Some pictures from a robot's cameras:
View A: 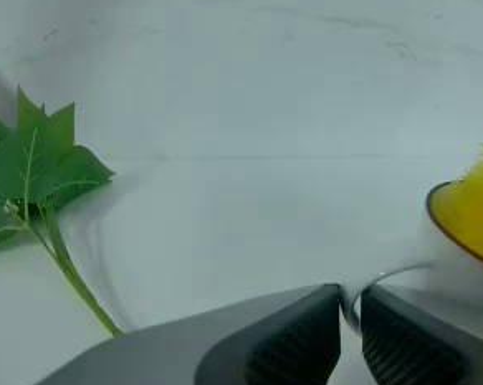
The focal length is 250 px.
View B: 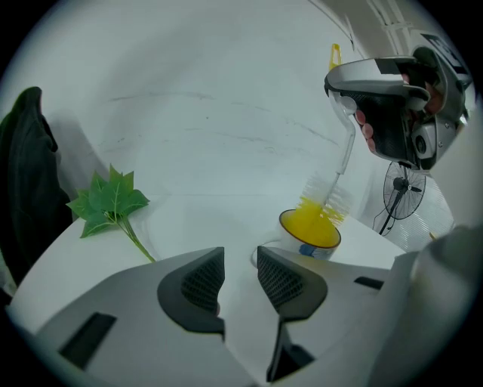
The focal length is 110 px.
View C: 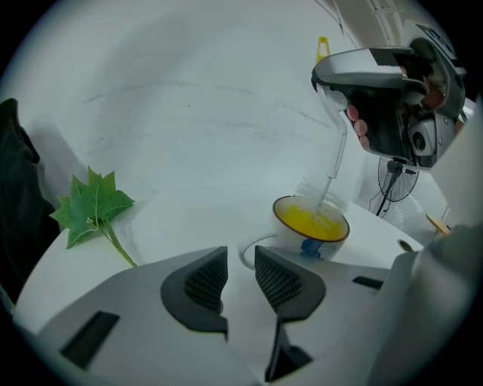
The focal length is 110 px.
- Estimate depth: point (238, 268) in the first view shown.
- 33.8 centimetres
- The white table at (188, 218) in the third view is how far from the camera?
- 29.6 centimetres
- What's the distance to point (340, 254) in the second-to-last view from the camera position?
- 26.8 centimetres
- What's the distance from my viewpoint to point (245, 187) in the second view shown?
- 43.9 centimetres
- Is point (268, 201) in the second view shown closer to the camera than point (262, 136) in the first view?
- no
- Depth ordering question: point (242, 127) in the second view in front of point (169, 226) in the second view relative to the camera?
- no
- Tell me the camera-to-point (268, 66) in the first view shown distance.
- 32.6 centimetres
